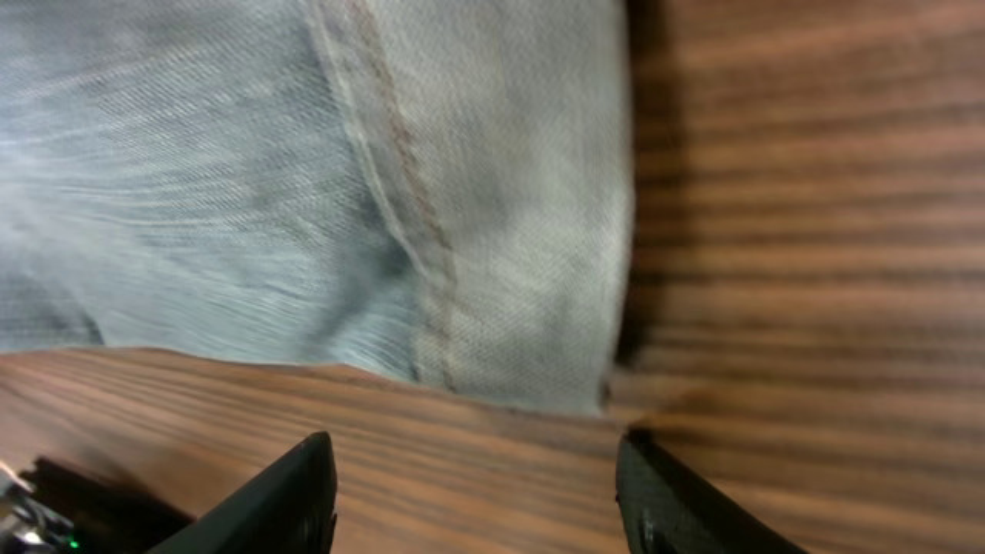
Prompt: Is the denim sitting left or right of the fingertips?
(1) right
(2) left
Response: (2)

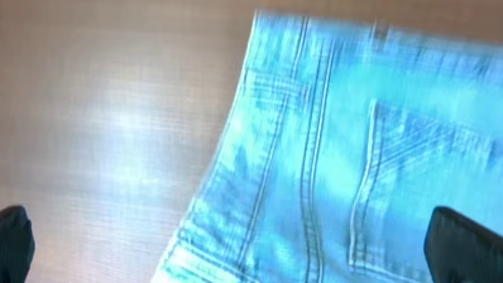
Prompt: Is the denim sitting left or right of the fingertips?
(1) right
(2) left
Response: (1)

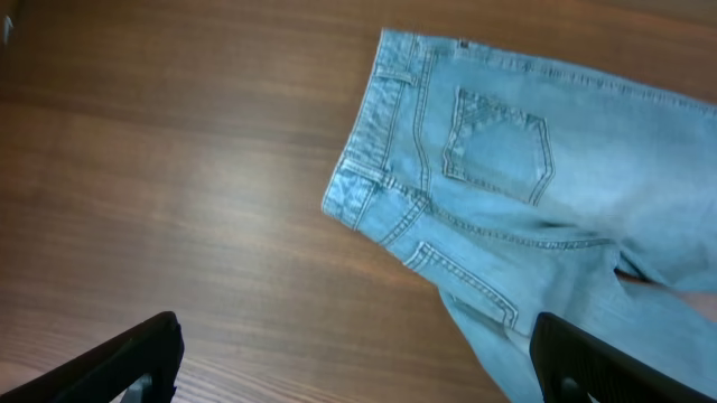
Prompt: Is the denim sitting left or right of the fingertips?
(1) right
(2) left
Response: (1)

